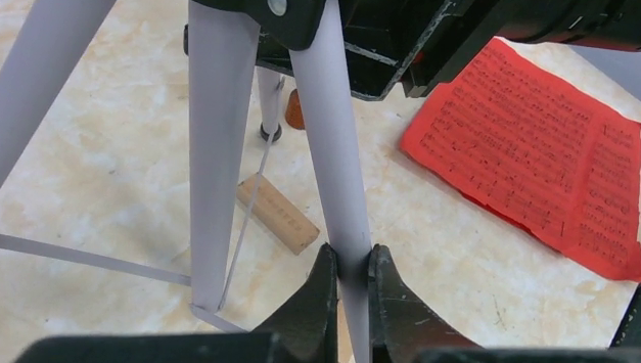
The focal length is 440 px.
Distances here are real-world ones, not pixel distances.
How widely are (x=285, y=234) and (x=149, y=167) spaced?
12.8 centimetres

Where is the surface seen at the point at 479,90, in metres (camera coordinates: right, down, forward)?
(0.200, -0.114, 0.542)

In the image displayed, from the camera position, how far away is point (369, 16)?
0.531 feet

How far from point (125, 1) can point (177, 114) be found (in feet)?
0.54

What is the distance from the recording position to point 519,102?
21.64 inches

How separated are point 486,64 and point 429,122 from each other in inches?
6.31

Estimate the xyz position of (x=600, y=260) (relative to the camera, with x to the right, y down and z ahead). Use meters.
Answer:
(0.289, 0.081, 0.427)

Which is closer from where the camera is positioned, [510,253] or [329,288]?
[329,288]

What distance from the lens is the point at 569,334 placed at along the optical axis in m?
0.37

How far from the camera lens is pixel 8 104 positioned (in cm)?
14.7

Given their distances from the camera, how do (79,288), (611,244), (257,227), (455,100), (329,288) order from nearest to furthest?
(329,288), (79,288), (257,227), (611,244), (455,100)

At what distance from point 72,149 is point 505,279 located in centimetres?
38.9

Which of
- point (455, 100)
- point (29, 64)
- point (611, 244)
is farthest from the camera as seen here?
point (455, 100)

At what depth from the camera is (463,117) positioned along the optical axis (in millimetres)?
505

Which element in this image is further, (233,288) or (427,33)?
(233,288)

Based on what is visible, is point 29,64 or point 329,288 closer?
point 329,288

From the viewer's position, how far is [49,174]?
1.170 ft

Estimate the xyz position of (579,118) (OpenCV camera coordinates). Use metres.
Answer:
(0.344, -0.085, 0.561)

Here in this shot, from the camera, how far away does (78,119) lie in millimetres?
391

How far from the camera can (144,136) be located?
396 mm

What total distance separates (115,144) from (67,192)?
0.182ft

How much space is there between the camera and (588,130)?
0.55 meters

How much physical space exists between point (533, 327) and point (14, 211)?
1.385 feet
